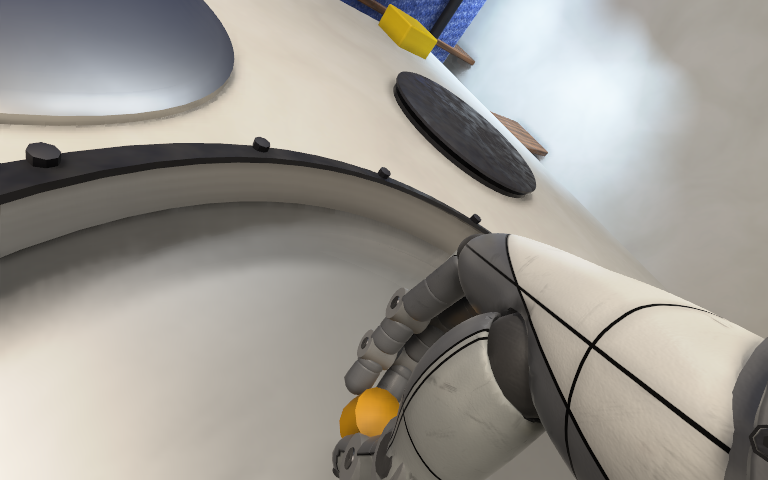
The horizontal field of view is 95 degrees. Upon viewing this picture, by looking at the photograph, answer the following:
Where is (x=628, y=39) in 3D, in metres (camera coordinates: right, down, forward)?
(1.505, -1.234, 2.172)

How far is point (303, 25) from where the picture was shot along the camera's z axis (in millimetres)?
1002

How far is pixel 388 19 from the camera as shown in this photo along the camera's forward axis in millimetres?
1588

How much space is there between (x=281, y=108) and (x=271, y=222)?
12.19 inches

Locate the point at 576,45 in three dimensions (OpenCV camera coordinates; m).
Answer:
(1.284, -1.298, 2.353)

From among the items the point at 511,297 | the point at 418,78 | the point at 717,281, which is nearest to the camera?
the point at 511,297

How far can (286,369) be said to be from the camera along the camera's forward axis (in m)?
0.303

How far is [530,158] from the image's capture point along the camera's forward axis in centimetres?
159.6

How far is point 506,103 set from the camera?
105.97 inches

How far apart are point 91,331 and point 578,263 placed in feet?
0.985

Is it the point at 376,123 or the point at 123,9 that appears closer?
the point at 123,9

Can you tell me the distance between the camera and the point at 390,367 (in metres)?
0.188

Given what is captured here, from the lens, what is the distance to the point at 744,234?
1.937m

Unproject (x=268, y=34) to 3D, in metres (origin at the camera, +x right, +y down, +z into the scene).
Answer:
(-0.266, -0.473, 0.812)

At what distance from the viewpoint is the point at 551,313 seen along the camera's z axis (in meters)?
0.073

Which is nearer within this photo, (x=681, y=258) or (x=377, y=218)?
(x=377, y=218)

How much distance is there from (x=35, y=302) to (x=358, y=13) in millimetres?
1678

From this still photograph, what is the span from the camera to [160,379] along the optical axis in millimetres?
248

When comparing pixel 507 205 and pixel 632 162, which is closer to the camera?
pixel 507 205

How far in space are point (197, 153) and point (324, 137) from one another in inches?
14.41

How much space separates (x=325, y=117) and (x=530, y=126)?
2.321 metres

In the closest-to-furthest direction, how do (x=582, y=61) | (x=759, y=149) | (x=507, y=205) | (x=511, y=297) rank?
(x=511, y=297)
(x=507, y=205)
(x=759, y=149)
(x=582, y=61)

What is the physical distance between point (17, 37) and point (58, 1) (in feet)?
0.385
